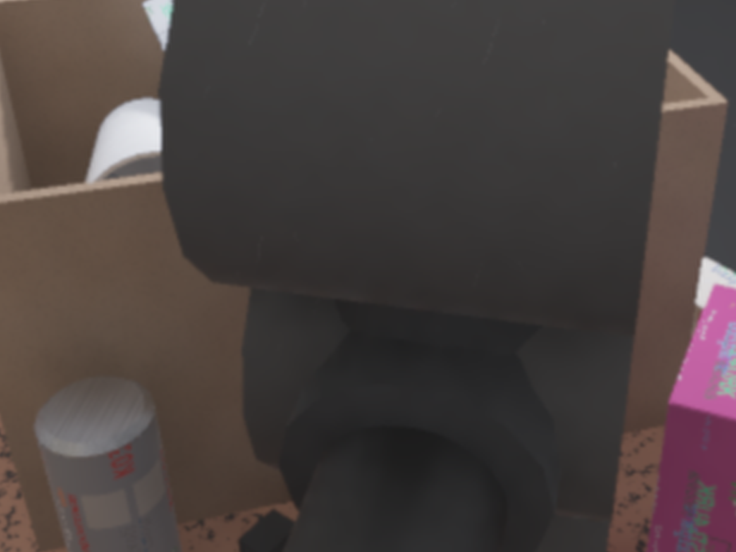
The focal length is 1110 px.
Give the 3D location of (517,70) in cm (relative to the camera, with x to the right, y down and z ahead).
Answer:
(3.3, -4.6, 24.6)

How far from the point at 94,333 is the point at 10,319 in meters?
0.039

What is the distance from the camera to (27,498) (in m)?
0.598

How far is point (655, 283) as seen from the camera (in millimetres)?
614

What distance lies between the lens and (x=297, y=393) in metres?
0.345

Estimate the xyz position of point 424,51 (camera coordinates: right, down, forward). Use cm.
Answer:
(1.3, -5.1, 25.1)

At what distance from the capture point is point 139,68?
0.745 metres

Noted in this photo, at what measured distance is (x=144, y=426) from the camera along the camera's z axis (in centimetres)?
50.9

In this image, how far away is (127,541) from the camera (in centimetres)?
53.0

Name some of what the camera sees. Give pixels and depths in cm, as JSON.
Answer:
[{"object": "box", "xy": [708, 481], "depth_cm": 45.8}, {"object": "can", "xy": [113, 505], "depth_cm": 51.5}, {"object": "block", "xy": [264, 546], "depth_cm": 58.3}]

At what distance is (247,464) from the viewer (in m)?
0.621

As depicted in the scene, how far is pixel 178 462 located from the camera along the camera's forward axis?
608mm
